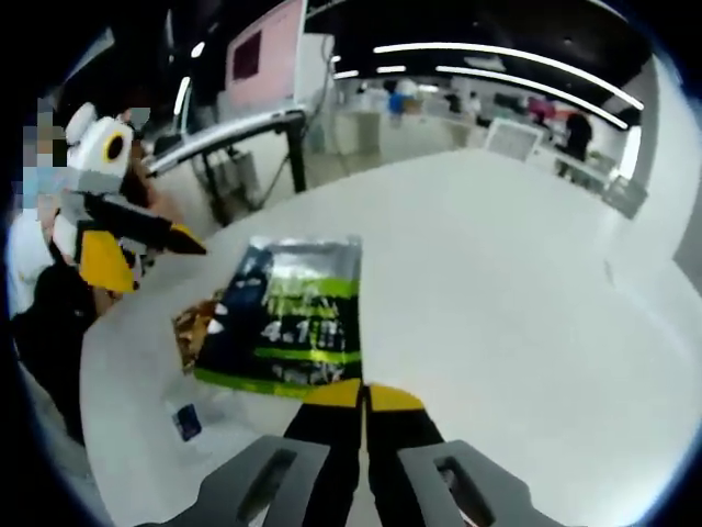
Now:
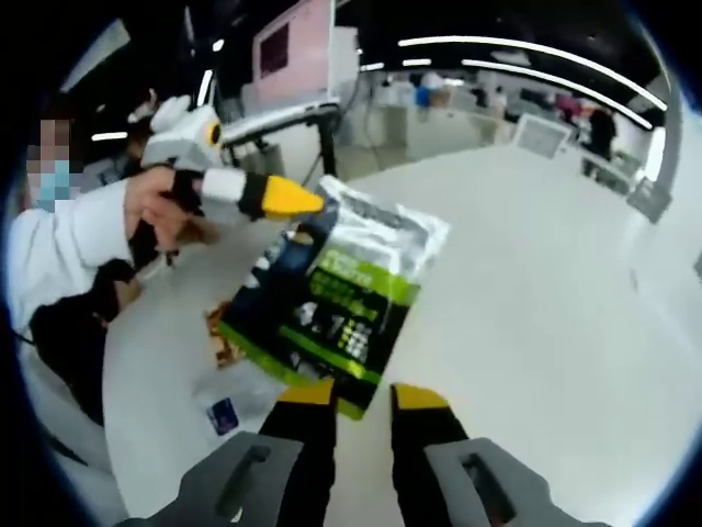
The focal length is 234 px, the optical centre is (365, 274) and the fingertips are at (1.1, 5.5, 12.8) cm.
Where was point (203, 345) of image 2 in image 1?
[170, 351]
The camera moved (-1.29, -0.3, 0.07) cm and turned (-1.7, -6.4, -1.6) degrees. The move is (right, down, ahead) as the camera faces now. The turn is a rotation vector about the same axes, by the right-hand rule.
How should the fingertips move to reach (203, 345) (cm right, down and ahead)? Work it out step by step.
In image 1: (170, 351)
Lens distortion: too large to triangulate
Depth ≈ 15.0 cm
Right of the camera ≈ -13.1 cm
Down from the camera ≈ 5.7 cm
From the fingertips = (right, down, depth) − fingertips = (-13.1, 5.7, 15.0) − (1.1, 5.5, 12.8) = (-14.2, 0.2, 2.2) cm
Between the fingers? no
